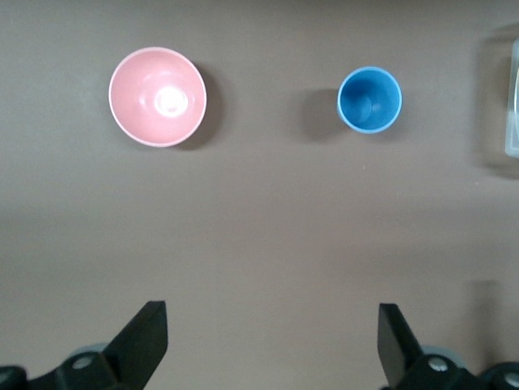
Could you tell me the width of the pink bowl?
Answer:
approximately 13.4 centimeters
Work out how far the blue cup is from the camera's viewpoint.
Answer:
approximately 56.1 centimeters
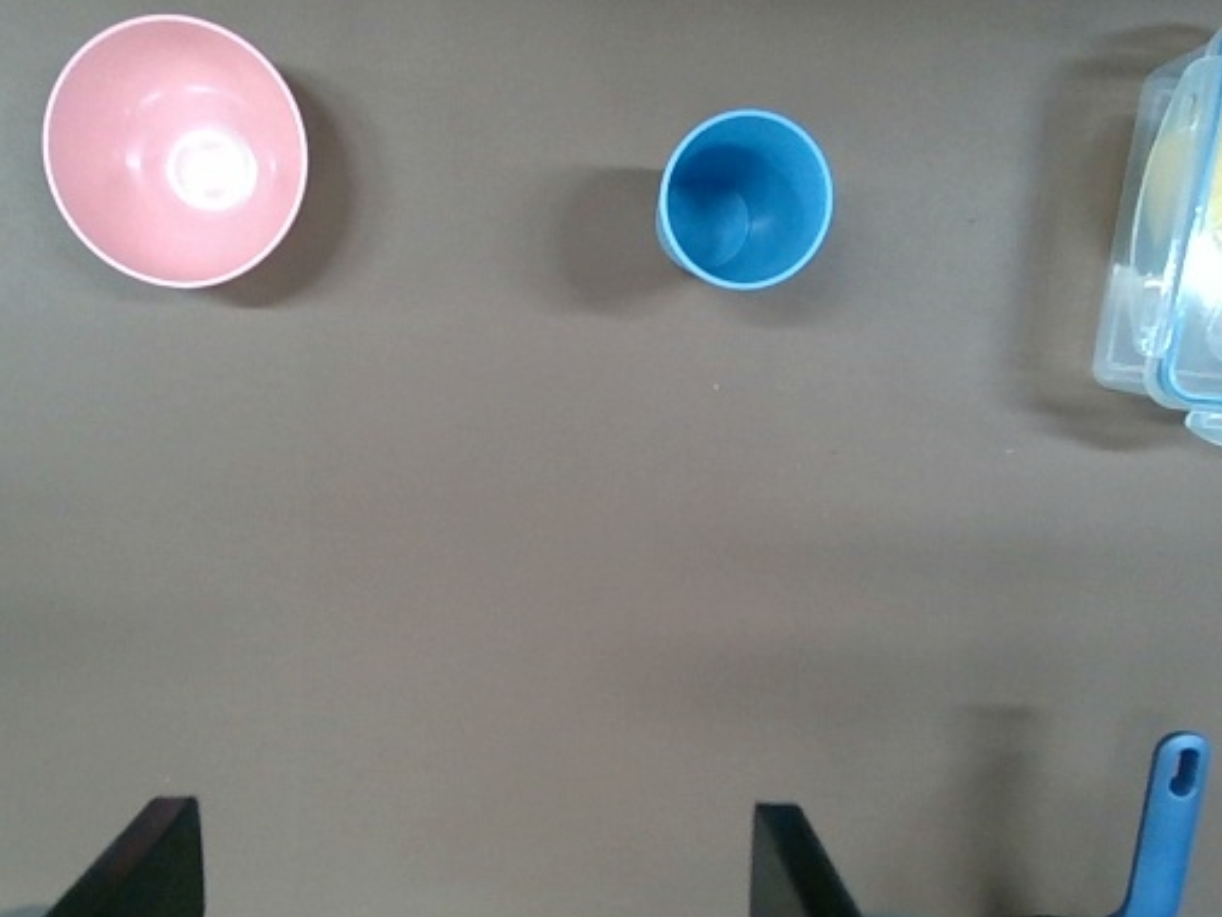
Work out how far the pink bowl is from the camera's viewpoint.
Answer:
approximately 51.7 centimeters
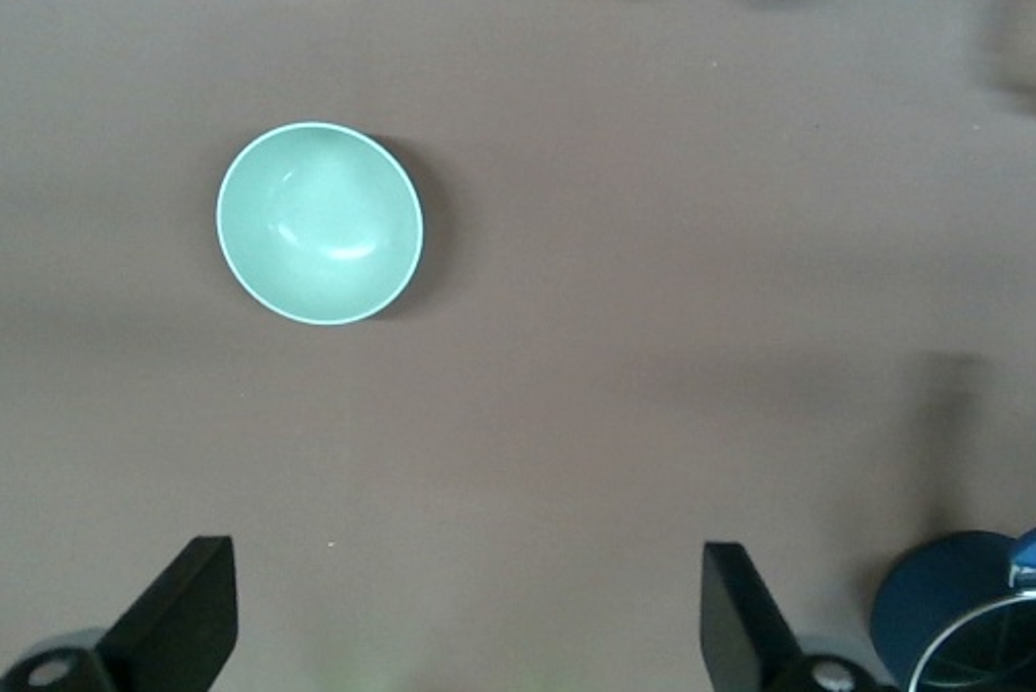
Work out how far the green bowl is from the camera's viewpoint.
Answer:
approximately 57.0 centimeters
